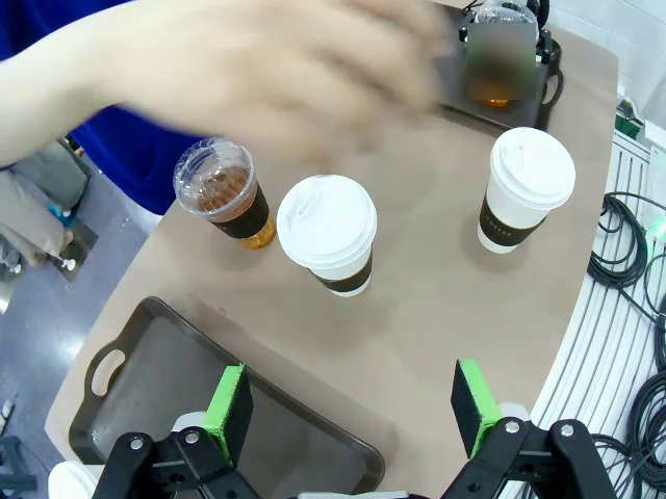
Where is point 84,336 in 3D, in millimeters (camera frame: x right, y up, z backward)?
(-1172, -386, -1490)

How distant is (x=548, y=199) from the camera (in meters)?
0.303

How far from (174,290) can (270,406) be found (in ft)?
0.720

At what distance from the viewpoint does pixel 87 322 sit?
1511mm

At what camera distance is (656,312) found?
499 mm

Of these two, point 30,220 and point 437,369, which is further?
point 30,220

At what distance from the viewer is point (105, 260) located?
1.617 meters

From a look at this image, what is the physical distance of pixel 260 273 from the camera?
0.502 m

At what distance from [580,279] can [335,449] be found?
380 mm

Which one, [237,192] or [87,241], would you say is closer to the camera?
[237,192]

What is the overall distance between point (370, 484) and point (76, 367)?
479mm

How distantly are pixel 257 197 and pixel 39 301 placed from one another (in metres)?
1.958

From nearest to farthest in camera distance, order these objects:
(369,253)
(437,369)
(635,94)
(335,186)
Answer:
(335,186), (369,253), (437,369), (635,94)

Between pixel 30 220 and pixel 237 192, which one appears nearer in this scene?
pixel 237 192

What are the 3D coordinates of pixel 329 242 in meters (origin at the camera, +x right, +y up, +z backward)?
(-0.002, 0.010, -0.318)

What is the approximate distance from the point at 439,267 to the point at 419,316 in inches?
2.68

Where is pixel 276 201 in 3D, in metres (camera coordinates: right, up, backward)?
(-0.081, 0.078, -0.539)

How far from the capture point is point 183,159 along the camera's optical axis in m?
0.372

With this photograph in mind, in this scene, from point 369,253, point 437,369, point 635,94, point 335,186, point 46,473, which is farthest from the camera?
point 46,473

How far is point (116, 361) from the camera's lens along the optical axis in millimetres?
480

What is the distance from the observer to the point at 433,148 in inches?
20.84

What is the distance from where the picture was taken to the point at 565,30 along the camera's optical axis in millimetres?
592

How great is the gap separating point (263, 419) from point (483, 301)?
307mm
